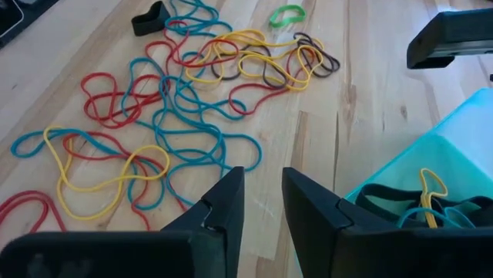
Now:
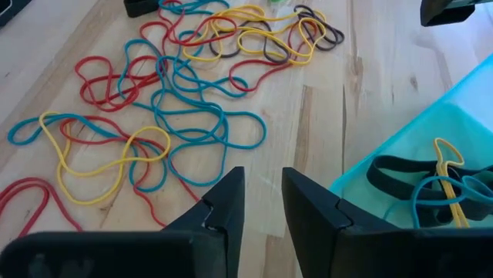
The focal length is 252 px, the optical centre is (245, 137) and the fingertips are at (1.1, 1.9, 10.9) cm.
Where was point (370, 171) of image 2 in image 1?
[359, 198]
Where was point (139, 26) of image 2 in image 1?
[144, 45]
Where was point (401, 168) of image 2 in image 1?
[388, 196]
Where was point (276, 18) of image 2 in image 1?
[277, 44]
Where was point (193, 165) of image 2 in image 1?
[191, 185]
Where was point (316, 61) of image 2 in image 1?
[312, 87]
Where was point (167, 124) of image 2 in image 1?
[167, 144]
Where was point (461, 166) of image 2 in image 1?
[444, 197]
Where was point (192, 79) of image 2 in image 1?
[192, 100]
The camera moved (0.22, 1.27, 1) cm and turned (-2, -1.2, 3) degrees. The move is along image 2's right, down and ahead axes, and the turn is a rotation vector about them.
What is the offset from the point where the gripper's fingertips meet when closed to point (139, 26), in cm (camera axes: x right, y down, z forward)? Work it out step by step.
In image 1: (144, 45)
Lens distortion: small
Corrected for the turn = (144, 45) rotated by (2, 1.2, -3) degrees = (144, 41)
Disparity in y = 41 - 26 = 15 px
Pixels from centre = 41 - 137 = -96 px
Depth = (focal length · move down - pixels from centre · move ahead) / disparity = (252 · 1.27 - (-96) · 1) / 15 = (320.04 - (-96)) / 15 = 416.04 / 15 = 27.7 cm
Right of the camera ≈ -11.8 cm
Down from the camera ≈ -12.3 cm
From the fingertips = (right, down, depth) - fingertips = (-11.8, -12.3, 27.7) - (1.1, 1.9, 10.9) = (-12.9, -14.2, 16.8) cm
If I closed now, would that point be between the fingertips? no
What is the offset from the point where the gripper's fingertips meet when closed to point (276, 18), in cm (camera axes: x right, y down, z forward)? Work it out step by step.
In image 1: (277, 44)
Lens distortion: small
Corrected for the turn = (277, 44) rotated by (2, 1.2, -3) degrees = (278, 32)
Disparity in y = 32 - 18 = 14 px
Pixels from centre = 32 - 137 = -105 px
Depth = (focal length · move down - pixels from centre · move ahead) / disparity = (252 · 1.27 - (-105) · 1) / 14 = (320.04 - (-105)) / 14 = 425.04 / 14 = 30.4 cm
Right of the camera ≈ 3.8 cm
Down from the camera ≈ -14.5 cm
From the fingertips = (right, down, depth) - fingertips = (3.8, -14.5, 30.4) - (1.1, 1.9, 10.9) = (2.7, -16.4, 19.5) cm
If I closed now, would that point be between the fingertips? no
